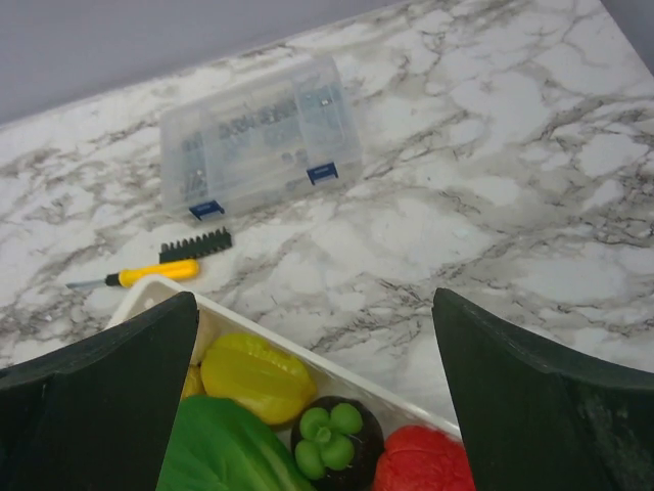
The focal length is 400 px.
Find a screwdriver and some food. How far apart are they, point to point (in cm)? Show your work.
Screwdriver: pixel (178, 270), depth ≈ 38.8 cm
Food: pixel (337, 437), depth ≈ 25.5 cm
Offset in the image plane ≈ 18.1 cm
Depth offset = 38.8 − 25.5 = 13.3 cm
Straight-line distance = √(offset in the image plane² + depth offset²) = √(18.1² + 13.3²) = 22.5 cm
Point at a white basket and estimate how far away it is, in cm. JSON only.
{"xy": [159, 288], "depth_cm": 31.3}
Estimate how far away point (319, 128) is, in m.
0.39
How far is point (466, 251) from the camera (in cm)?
35.0
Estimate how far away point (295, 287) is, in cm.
37.1
